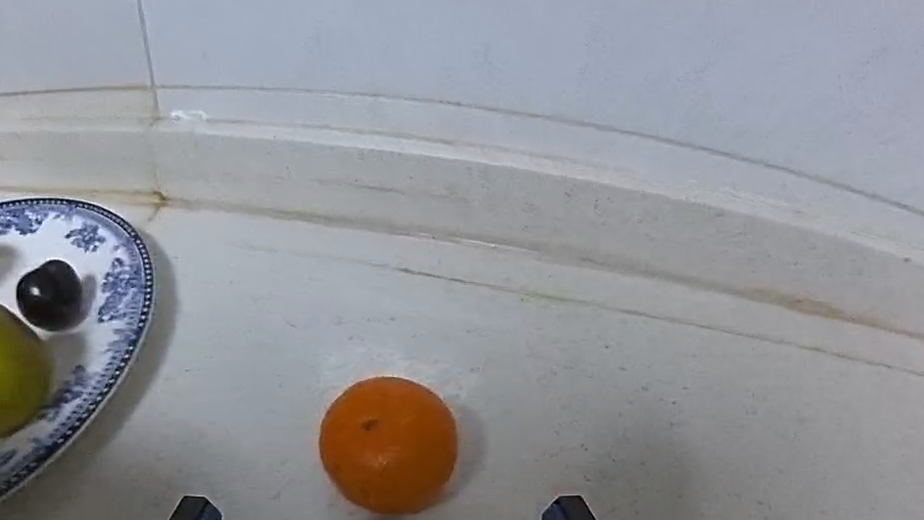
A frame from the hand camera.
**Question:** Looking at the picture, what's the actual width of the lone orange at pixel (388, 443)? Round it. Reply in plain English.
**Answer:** The estimated width of the lone orange at pixel (388, 443) is 4 centimeters.

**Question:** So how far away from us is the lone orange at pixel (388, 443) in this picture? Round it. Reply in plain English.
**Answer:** The distance between the lens and the lone orange at pixel (388, 443) is 17 centimeters.

